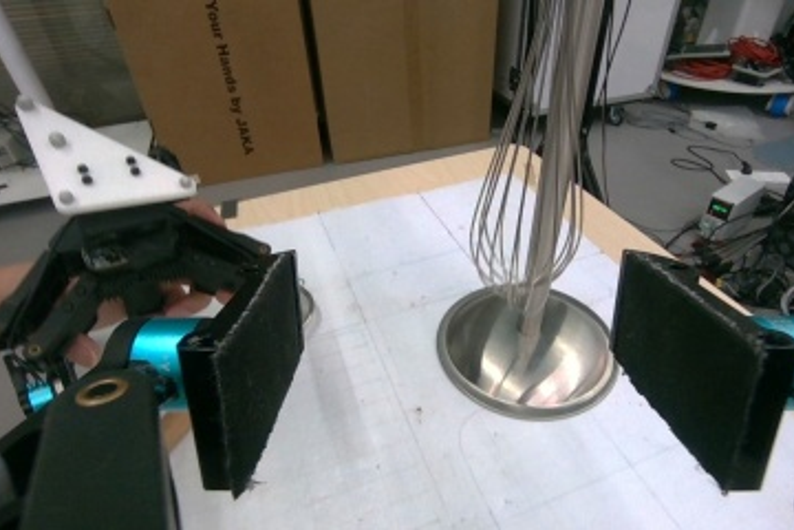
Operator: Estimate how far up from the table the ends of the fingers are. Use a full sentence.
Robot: The fingertips are 22.3 cm off the table.
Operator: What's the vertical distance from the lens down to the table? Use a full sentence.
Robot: The camera is 29.7 cm above the table.
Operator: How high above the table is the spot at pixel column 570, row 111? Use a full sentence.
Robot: The spot at pixel column 570, row 111 is 19.9 cm above the table.
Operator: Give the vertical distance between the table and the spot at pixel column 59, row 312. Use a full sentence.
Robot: The spot at pixel column 59, row 312 is 14.4 cm above the table.
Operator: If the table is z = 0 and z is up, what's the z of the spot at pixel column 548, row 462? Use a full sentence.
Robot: Relative to the table, the height of the spot at pixel column 548, row 462 is 0.0 cm.
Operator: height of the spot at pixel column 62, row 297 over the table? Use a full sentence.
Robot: Relative to the table, the height of the spot at pixel column 62, row 297 is 14.4 cm.
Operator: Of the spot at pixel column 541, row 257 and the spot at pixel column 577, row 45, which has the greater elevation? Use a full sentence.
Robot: Of the spot at pixel column 541, row 257 and the spot at pixel column 577, row 45, the spot at pixel column 577, row 45 is higher.
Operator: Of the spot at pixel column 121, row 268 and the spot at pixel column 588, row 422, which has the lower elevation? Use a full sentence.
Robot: Of the spot at pixel column 121, row 268 and the spot at pixel column 588, row 422, the spot at pixel column 588, row 422 is lower.
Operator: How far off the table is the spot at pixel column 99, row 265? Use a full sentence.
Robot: The spot at pixel column 99, row 265 is 15.6 cm above the table.
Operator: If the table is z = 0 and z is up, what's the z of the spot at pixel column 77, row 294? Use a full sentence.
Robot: The spot at pixel column 77, row 294 is 14.7 cm above the table.
